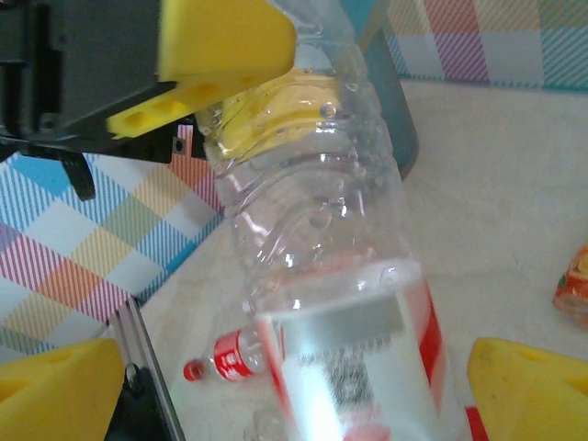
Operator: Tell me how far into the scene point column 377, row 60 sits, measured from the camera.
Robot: 0.43 m.
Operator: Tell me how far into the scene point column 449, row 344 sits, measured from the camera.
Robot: 0.38 m.
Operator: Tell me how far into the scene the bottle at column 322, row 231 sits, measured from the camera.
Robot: 0.12 m.
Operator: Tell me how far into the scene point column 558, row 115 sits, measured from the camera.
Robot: 0.48 m.
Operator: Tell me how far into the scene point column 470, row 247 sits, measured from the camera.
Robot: 0.44 m.
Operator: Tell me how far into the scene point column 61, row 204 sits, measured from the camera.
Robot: 0.66 m.
